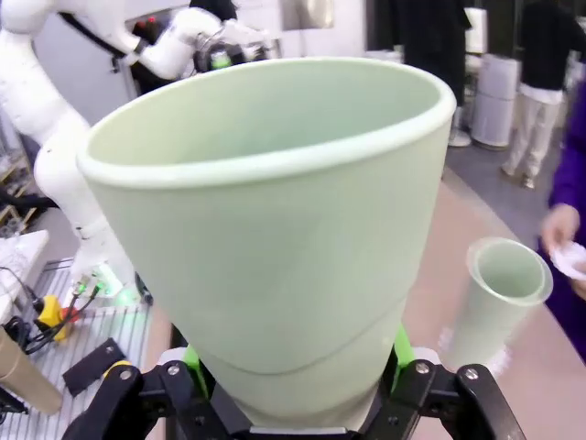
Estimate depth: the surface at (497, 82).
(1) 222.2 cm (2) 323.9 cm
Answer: (1) 222.2 cm
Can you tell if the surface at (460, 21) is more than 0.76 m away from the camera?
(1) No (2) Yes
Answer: (2) Yes
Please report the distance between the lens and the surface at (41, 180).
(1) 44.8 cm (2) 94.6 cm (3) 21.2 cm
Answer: (1) 44.8 cm
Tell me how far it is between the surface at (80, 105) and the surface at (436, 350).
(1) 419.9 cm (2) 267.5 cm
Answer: (1) 419.9 cm
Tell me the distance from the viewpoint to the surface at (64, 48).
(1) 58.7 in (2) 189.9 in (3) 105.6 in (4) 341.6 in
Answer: (3) 105.6 in
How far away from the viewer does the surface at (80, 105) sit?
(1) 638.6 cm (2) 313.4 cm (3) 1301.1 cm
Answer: (2) 313.4 cm
